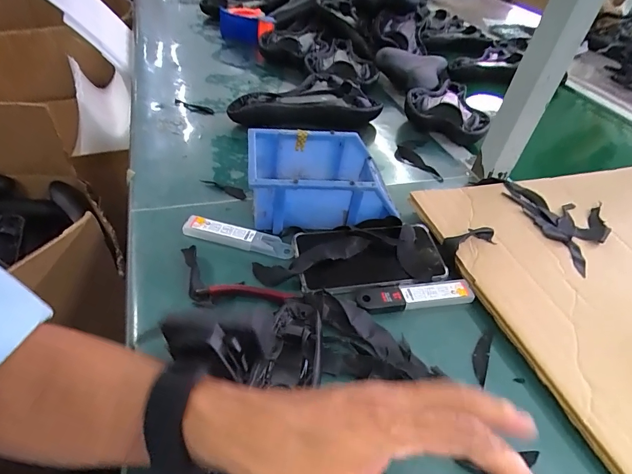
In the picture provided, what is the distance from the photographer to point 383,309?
40.2 centimetres

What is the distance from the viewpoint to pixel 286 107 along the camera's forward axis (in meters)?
0.670

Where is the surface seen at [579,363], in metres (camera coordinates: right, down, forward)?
(0.248, 0.119, 0.368)

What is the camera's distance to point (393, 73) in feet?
2.763

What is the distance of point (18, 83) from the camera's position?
0.935 metres

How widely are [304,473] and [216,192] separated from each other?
399 mm

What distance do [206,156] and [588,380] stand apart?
53.2cm

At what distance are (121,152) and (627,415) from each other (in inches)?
36.75

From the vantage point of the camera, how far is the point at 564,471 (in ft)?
1.008

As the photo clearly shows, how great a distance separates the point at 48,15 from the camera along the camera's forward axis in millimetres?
864

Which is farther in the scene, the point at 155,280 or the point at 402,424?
the point at 155,280

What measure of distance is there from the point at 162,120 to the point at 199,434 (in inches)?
22.15

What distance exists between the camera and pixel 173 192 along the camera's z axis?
1.632 ft

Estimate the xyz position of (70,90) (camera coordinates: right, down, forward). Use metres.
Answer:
(-0.603, -0.359, 0.957)

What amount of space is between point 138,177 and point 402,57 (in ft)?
1.982

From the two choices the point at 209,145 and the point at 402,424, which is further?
the point at 209,145

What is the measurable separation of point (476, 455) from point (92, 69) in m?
1.172

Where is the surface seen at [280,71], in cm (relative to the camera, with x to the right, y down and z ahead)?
(-7.7, -36.1, 85.2)

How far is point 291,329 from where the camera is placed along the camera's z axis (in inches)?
12.86

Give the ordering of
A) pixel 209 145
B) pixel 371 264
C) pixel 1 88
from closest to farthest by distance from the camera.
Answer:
pixel 371 264 → pixel 209 145 → pixel 1 88

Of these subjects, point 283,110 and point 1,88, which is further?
point 1,88

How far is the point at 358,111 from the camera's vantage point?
0.662m

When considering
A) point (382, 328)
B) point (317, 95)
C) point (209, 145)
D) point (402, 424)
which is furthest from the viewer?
point (317, 95)
